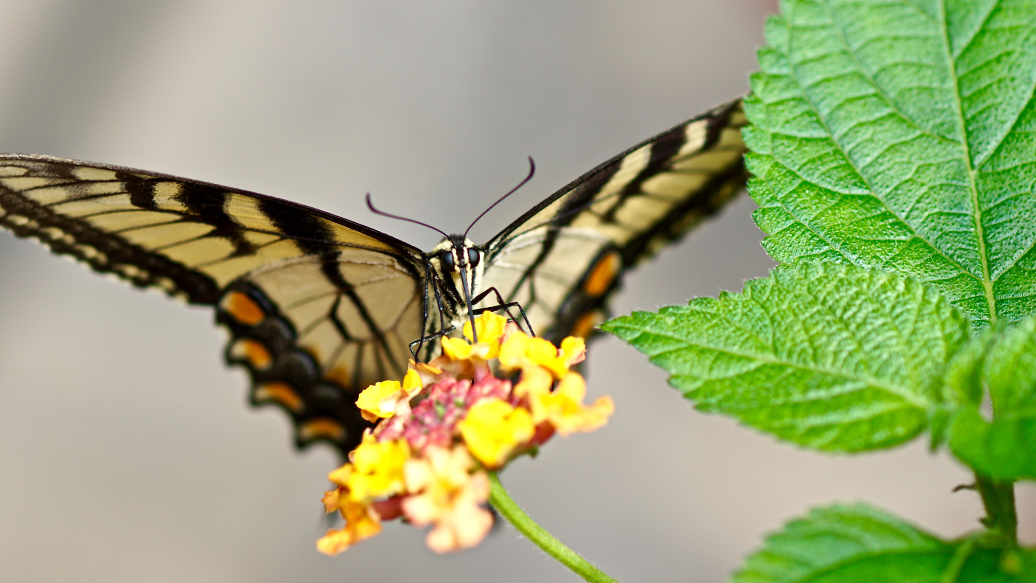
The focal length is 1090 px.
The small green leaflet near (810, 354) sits 5 inches from the camera.
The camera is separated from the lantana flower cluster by 5 inches.
